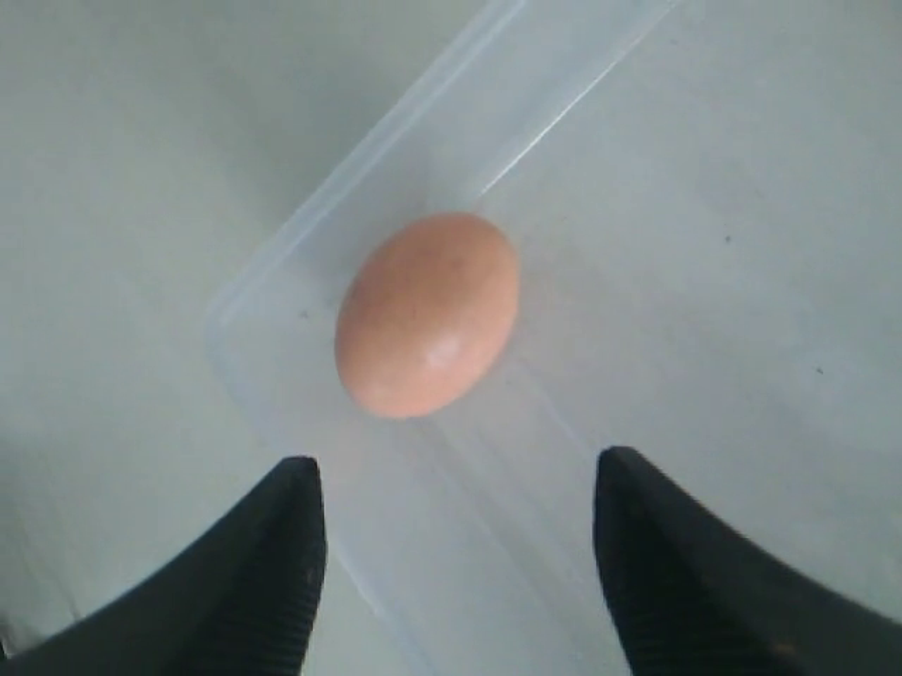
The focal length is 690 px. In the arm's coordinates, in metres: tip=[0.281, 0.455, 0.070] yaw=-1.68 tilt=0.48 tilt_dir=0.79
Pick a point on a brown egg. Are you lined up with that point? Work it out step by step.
Brown egg: pixel (427, 313)
Going straight down, the gripper lands at: (559, 411)
Gap right in the picture ≈ -0.023 m
Gap up in the picture ≈ 0.030 m
Picture right, in the arm's axes = (cos(yaw), sin(yaw)) = (cos(-1.68), sin(-1.68)) = (-0.109, -0.994)
Picture up, in the arm's axes = (-sin(yaw), cos(yaw)) = (0.994, -0.109)
Move = gap right * picture right + gap up * picture up = -0.023 * (-0.109, -0.994) + 0.030 * (0.994, -0.109) = (0.032, 0.020) m
Target = tip + move = (0.281, 0.455) + (0.032, 0.020) = (0.313, 0.475) m
Length of the move = sqrt(0.032^2 + 0.020^2) = 0.038 m
Lined up (within 0.02 m)? 0.038 >= 0.02, so no
